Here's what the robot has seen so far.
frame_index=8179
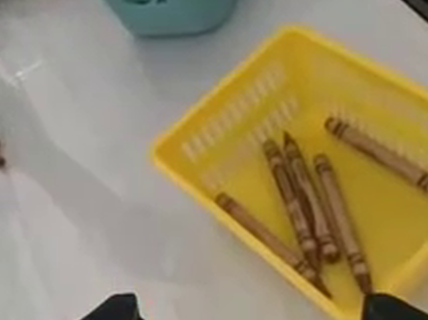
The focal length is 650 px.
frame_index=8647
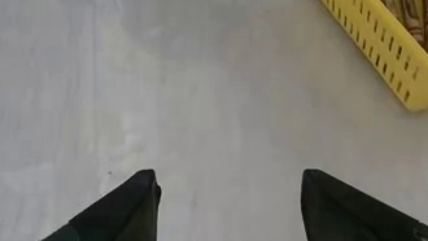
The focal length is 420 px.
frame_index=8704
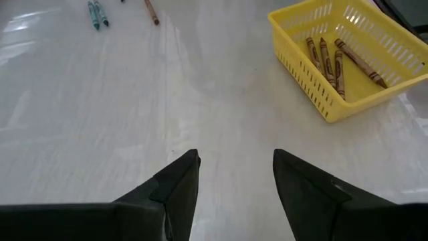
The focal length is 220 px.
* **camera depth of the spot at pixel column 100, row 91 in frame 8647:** 268 mm
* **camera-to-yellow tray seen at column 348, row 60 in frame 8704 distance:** 281 mm
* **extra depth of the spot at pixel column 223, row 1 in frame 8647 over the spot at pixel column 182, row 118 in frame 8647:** 50 mm
